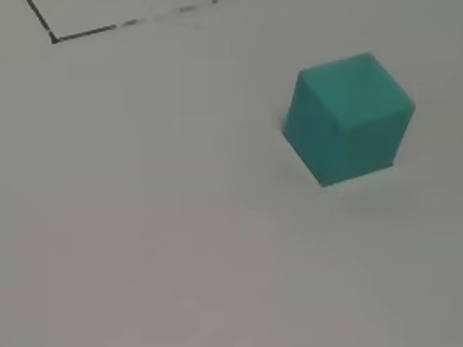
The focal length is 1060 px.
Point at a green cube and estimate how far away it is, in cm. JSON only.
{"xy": [349, 120], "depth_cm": 48.1}
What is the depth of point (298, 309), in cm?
46.2
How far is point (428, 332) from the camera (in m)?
0.458
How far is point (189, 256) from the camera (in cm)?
47.6
